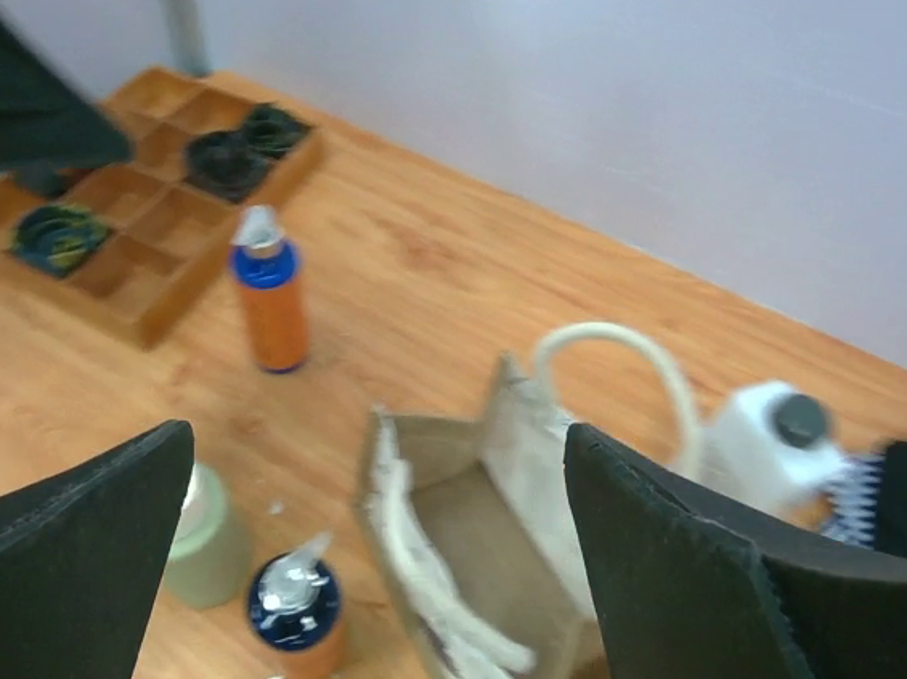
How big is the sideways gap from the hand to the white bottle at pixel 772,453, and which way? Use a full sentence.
I need to move sideways to line up with the white bottle at pixel 772,453, and the move is 24.8 centimetres right.

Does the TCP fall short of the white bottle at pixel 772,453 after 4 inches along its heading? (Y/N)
Y

